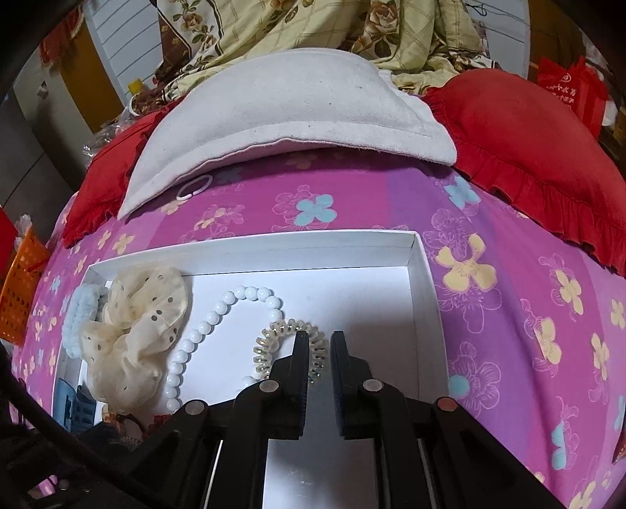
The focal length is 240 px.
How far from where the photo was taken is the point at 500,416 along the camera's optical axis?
0.093m

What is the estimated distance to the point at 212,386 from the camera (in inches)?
5.30

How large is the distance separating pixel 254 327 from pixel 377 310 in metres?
0.079

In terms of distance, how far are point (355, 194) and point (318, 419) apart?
17.6 cm

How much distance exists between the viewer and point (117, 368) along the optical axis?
0.121m

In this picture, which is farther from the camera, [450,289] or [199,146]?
[199,146]

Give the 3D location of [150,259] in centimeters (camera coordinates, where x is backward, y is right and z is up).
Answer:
(-17.2, -14.1, 1.6)

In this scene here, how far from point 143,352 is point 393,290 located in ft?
0.562

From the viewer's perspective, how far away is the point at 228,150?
19.6cm

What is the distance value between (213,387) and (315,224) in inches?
5.56

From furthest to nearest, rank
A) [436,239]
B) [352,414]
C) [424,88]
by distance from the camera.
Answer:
[424,88], [436,239], [352,414]

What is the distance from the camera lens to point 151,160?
0.225 metres

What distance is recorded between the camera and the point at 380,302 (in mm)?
146

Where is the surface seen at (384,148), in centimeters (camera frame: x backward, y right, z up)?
(-17.8, 5.9, 11.1)

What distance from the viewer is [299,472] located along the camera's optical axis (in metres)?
0.102

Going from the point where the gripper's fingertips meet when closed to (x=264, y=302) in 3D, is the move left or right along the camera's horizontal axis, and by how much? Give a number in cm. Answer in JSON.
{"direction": "left", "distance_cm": 3.5}

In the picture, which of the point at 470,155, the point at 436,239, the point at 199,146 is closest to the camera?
the point at 436,239

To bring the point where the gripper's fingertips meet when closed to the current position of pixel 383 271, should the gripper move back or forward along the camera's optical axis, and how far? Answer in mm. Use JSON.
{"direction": "forward", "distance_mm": 26}

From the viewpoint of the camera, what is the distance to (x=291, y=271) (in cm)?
16.8

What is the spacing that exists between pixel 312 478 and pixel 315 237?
142mm

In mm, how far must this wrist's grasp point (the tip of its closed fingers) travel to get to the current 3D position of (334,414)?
41

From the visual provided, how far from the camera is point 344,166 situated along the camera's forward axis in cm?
22.5

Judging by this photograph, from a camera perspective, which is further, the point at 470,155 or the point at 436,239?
the point at 470,155

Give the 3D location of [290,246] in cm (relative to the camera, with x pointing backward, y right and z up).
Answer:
(-15.1, -1.6, 2.0)

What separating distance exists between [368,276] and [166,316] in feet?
0.471

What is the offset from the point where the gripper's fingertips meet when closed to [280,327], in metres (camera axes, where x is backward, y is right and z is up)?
(-0.016, -0.023, 0.006)

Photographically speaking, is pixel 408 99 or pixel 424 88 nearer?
pixel 408 99
